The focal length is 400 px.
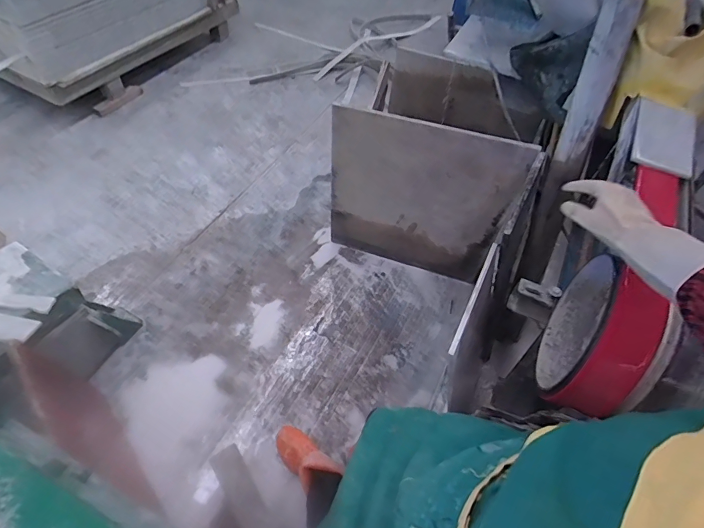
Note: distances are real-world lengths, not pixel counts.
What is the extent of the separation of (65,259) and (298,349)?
3.071ft

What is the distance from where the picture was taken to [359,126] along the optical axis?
1.103 metres

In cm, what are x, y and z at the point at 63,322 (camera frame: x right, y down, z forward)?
(-72.1, 14.5, 100.9)

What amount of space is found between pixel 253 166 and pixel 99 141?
2.352ft

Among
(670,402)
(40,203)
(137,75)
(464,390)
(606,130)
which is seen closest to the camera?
(670,402)

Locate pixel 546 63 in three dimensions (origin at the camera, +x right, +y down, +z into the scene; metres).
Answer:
(0.466, -0.481, 0.968)

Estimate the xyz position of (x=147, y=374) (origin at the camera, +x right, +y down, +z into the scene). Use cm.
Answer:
(-62.7, 33.9, 123.9)

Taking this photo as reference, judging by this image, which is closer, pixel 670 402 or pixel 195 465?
pixel 670 402

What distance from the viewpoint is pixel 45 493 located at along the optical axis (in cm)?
44.7

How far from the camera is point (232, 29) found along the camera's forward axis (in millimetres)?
2317

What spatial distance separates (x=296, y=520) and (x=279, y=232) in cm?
96.7

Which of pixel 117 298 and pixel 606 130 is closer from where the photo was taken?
pixel 606 130

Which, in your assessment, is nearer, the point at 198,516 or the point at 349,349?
the point at 198,516

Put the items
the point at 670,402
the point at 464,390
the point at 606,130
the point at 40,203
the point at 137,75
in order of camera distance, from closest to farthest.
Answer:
the point at 670,402 → the point at 606,130 → the point at 464,390 → the point at 40,203 → the point at 137,75

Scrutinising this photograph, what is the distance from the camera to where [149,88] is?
2092 millimetres

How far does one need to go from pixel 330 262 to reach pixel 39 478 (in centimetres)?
111.9

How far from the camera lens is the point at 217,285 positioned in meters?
1.429

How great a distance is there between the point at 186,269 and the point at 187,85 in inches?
46.96

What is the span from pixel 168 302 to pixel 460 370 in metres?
1.008

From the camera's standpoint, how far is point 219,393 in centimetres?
122.9

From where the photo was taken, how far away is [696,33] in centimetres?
85.0

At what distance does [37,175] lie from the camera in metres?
1.688

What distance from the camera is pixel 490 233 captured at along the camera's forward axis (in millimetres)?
1268
